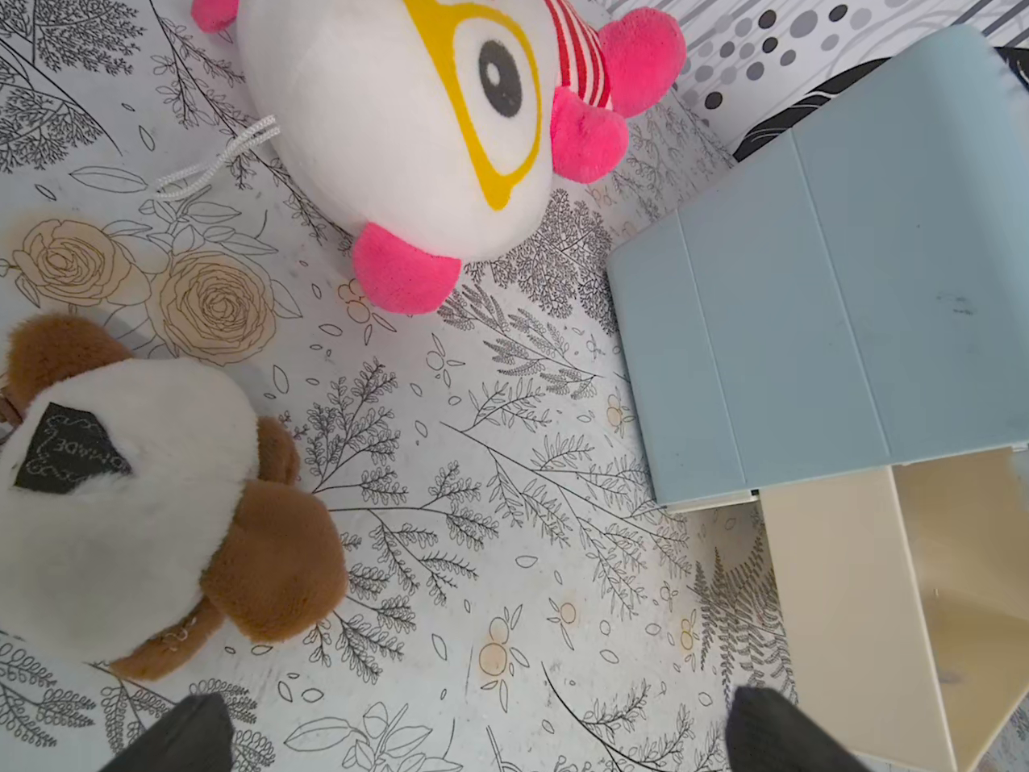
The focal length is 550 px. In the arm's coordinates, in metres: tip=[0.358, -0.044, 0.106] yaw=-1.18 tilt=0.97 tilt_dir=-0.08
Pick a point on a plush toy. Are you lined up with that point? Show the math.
Plush toy: at (141, 527)
Where the gripper would land if lowered straight down: (299, 674)
Error right in the picture ≈ -0.052 m
Error up in the picture ≈ 0.033 m
Picture right, in the arm's axes = (cos(yaw), sin(yaw)) = (cos(-1.18), sin(-1.18)) = (0.381, -0.925)
Picture up, in the arm's axes = (-sin(yaw), cos(yaw)) = (0.925, 0.381)
Move = error right × picture right + error up × picture up = -0.052 × (0.381, -0.925) + 0.033 × (0.925, 0.381) = (0.011, 0.061) m
Target = tip + move = (0.358, -0.044) + (0.011, 0.061) = (0.369, 0.017) m
Length of the move = √(0.011² + 0.061²) = 0.062 m
Lined up (within 0.02 m)? 0.062 ≥ 0.02, so no
